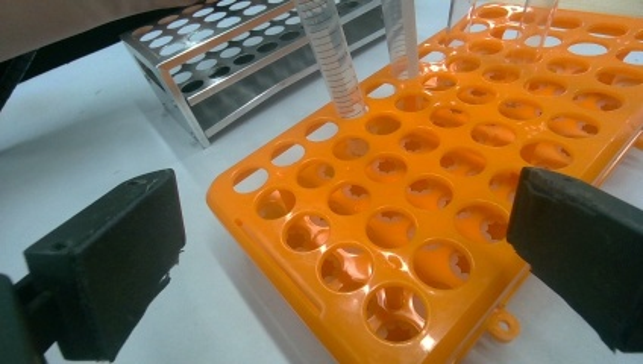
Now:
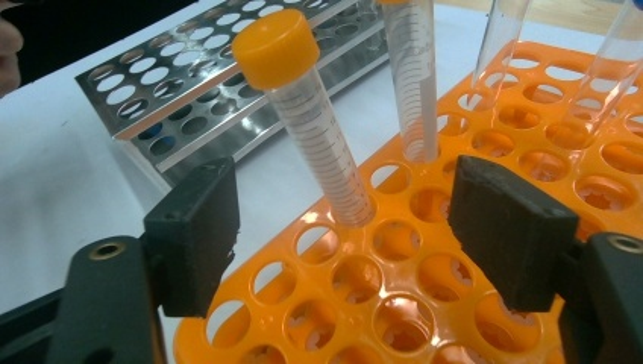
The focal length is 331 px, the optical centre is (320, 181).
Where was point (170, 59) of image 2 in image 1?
[201, 18]
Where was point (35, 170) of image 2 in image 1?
[73, 126]
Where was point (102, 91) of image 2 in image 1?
[144, 41]
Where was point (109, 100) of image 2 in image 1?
[151, 45]
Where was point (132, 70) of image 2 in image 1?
[169, 27]
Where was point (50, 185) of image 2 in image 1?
[87, 136]
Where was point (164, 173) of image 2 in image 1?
[193, 107]
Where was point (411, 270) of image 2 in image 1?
[394, 138]
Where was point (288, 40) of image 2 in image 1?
out of view
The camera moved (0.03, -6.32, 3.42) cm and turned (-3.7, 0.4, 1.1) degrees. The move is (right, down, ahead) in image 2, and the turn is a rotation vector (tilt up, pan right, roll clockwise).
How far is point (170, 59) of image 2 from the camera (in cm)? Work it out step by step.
Same point in image 1: (201, 18)
Lens distortion: small
Without the rotation = (201, 18) rotated by (3.7, -0.4, -1.1) degrees = (191, -7)
Shift in y = -7 - 59 = -66 px
Pixels from centre = -7 - 181 = -188 px
Depth = (focal length × move down - pixels from centre × move ahead) / shift = (331 × (-6.32) - (-188) × 3.42) / (-66) = (-2091.92 - (-642.96)) / (-66) = -1448.96 / (-66) = 22.0 cm
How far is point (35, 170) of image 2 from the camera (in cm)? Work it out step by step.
Same point in image 1: (73, 126)
Lens distortion: small
Without the rotation = (73, 126) rotated by (3.7, -0.4, -1.1) degrees = (65, 108)
Shift in y = 108 - 170 = -62 px
Pixels from centre = 108 - 181 = -73 px
Depth = (focal length × move down - pixels from centre × move ahead) / shift = (331 × (-6.32) - (-73) × 3.42) / (-62) = (-2091.92 - (-249.66)) / (-62) = -1842.26 / (-62) = 29.7 cm
